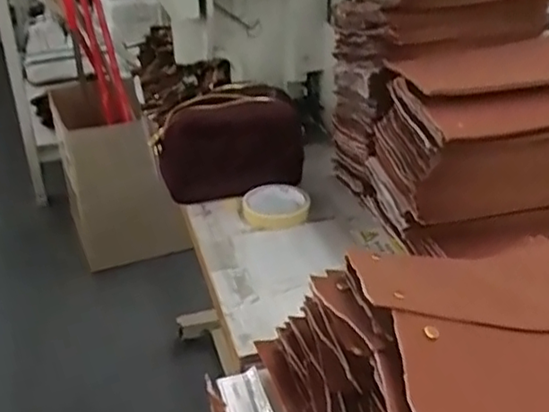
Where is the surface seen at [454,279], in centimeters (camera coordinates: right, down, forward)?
(14.4, 5.9, 52.2)

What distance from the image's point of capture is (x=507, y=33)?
0.81 metres

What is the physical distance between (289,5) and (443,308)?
0.63m

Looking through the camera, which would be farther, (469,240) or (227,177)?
(227,177)

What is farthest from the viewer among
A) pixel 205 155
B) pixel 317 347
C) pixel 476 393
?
pixel 205 155

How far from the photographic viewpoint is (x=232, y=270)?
748 millimetres

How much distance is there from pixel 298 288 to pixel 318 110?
42.2 cm

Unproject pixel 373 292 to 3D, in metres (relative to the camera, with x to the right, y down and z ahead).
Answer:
(0.072, 0.063, 0.476)

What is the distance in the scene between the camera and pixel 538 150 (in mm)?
686

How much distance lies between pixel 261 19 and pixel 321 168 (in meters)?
0.24

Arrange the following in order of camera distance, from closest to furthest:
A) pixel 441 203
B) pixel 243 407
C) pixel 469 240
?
pixel 243 407 < pixel 441 203 < pixel 469 240

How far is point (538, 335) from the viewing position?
48.3 centimetres

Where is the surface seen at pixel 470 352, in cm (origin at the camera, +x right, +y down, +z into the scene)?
(13.7, 10.2, 45.6)

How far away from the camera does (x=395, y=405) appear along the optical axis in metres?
0.42

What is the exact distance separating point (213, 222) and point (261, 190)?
89 millimetres

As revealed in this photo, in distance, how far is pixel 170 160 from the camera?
2.782 ft

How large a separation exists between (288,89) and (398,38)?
0.997 feet

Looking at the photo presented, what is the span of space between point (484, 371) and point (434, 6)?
462 mm

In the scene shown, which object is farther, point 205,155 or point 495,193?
point 205,155

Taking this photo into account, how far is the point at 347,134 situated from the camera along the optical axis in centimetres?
84.4

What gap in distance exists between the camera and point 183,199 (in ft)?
2.91

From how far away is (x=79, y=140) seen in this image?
5.129 ft

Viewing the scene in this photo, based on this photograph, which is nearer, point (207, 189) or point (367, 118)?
point (367, 118)
